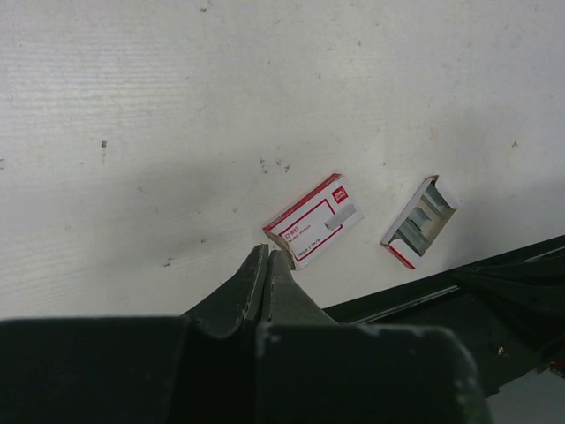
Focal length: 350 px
**Question:** Please tell me the depth of the spot at <539, 97> as seen from the camera. [centimetres] Digits only.
**Answer:** 32

**Question:** Would the spot at <221, 143> be farther from the viewpoint than the spot at <502, 141>?
**Answer:** No

**Question:** Check: the spot at <397, 61> nearer than 11 centimetres to camera?
**Answer:** No

**Question:** distance camera the spot at <195, 89>
[centimetres] Digits only.
**Answer:** 21

**Question:** I'm wondering how far the spot at <221, 143> is from the spot at <397, 61>. [centimetres] Digits only.
**Answer:** 15

**Question:** depth of the spot at <255, 67>
[centimetres] Digits only.
**Answer:** 22

**Question:** Tell me the distance between the spot at <502, 141> and the spot at <255, 67>. [centimetres] Digits only.
**Answer:** 24

**Question:** Determine the distance from the spot at <539, 97> to the spot at <470, 204>. [centimetres] Digits only.
**Answer:** 12

